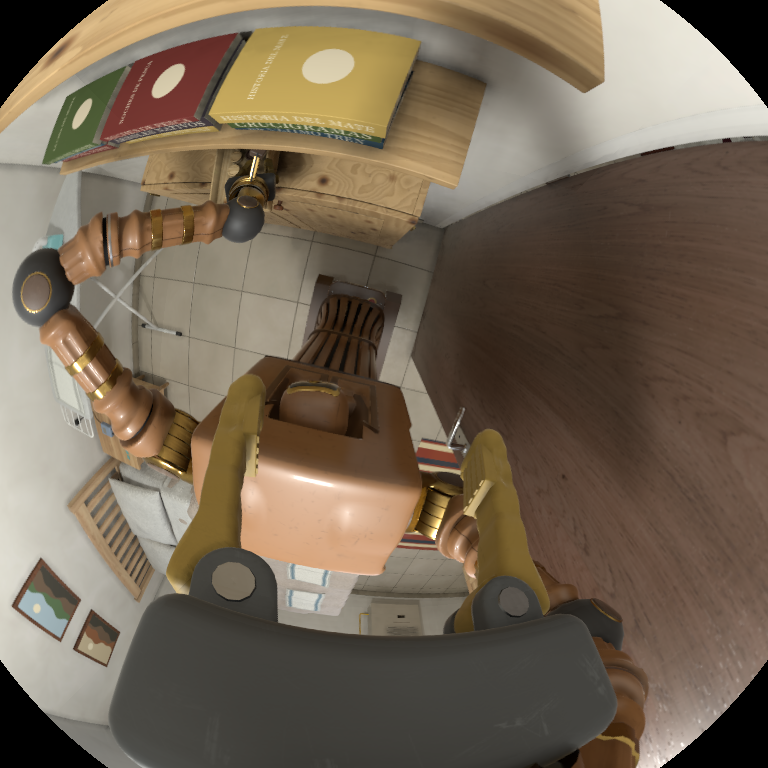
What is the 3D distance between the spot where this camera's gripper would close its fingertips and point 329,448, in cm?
24.2

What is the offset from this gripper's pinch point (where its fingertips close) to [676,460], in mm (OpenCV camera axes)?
(326, 62, 51)

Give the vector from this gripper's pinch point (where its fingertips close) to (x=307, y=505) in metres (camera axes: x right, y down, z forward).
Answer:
(-0.092, 0.135, 0.201)

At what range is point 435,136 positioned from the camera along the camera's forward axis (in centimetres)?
26.6

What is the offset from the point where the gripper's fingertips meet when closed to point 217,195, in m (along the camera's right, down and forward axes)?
(-0.375, -0.454, 0.341)

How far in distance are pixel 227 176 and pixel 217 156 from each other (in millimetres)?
59

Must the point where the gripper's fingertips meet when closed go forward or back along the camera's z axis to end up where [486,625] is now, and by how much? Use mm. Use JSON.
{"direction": "back", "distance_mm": 89}

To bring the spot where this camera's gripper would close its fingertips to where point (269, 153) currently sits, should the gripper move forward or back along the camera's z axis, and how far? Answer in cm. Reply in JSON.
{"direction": "forward", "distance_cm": 29.7}

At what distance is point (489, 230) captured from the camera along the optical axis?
2.660ft

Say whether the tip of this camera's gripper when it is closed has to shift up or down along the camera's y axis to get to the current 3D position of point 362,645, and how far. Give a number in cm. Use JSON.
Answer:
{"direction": "down", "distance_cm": 1.8}

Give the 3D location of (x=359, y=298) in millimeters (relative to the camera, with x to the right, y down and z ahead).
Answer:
(-119, -417, 1344)

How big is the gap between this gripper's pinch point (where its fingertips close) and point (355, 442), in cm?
26.3

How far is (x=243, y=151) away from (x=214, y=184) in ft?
0.335

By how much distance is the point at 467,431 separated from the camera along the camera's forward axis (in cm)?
75.3

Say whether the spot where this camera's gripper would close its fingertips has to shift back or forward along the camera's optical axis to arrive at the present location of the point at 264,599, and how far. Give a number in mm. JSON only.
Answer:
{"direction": "back", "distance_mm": 94}

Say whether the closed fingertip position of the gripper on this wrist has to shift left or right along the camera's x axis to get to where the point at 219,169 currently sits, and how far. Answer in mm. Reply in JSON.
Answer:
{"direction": "left", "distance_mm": 369}

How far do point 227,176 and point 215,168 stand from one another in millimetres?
38

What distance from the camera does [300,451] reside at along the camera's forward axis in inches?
13.20

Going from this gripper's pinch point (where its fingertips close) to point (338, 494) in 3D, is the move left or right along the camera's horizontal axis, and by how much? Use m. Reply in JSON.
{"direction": "left", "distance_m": 0.049}

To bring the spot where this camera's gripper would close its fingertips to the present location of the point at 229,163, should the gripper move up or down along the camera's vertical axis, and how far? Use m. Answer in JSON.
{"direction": "up", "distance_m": 0.527}
